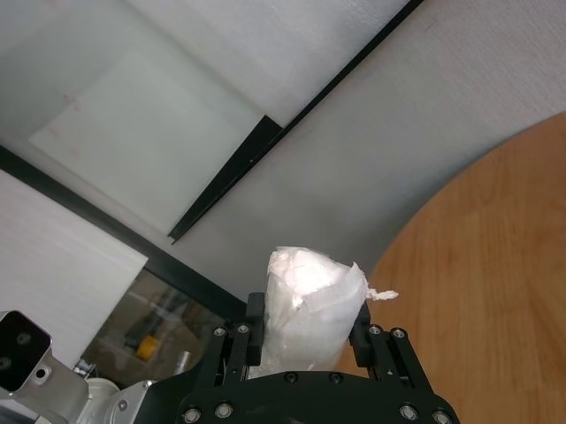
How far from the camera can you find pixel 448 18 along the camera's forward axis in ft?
1.393

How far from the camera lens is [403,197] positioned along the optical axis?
2.425ft

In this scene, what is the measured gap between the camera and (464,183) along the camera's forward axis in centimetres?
53.5

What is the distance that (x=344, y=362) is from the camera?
518 millimetres

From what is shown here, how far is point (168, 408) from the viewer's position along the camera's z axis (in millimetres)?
264

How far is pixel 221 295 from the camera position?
2.316m

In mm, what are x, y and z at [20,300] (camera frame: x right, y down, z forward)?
(-1394, 462, 1836)

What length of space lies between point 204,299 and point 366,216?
165.9 cm

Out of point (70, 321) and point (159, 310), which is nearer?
point (70, 321)

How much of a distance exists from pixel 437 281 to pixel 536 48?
1.003 feet

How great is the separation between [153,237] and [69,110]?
101.4 cm

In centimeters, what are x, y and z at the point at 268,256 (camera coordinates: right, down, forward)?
(-6.0, 17.5, 143.5)

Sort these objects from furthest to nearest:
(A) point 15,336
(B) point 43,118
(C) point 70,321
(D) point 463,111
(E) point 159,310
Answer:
(E) point 159,310
(C) point 70,321
(B) point 43,118
(D) point 463,111
(A) point 15,336

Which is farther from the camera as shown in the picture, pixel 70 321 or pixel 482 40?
pixel 70 321

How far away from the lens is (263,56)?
1.884 feet

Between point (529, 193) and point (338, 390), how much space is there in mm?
432

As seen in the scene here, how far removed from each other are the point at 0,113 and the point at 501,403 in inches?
76.52

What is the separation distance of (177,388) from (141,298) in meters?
2.839

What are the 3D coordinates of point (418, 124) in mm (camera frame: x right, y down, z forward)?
(224, -147, 574)

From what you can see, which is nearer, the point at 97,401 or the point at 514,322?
the point at 97,401

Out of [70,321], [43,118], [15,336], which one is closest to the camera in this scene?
[15,336]

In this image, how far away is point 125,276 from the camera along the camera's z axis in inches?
82.55

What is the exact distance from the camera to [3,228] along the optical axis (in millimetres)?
1888
